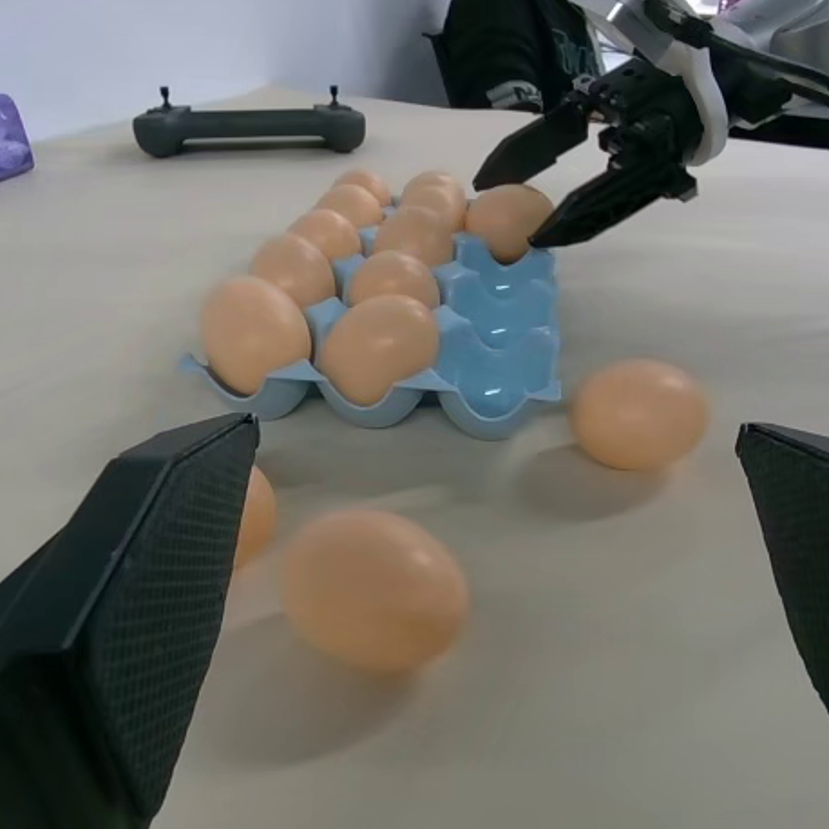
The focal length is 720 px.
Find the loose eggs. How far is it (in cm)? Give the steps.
Pixel: (375, 587)
Opposite edges: (288, 547), (458, 632)
Size in pixels = √((458 − 288)² + (632 − 547)²) = 190 px
Physical size ≈ 4.6 cm
Distance from the camera = focal length × physical size / size in pixels = 720 × 4.6 / 190 = 17.4 cm
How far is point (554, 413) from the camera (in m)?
0.285
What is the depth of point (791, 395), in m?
0.301
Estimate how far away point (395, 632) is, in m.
0.163
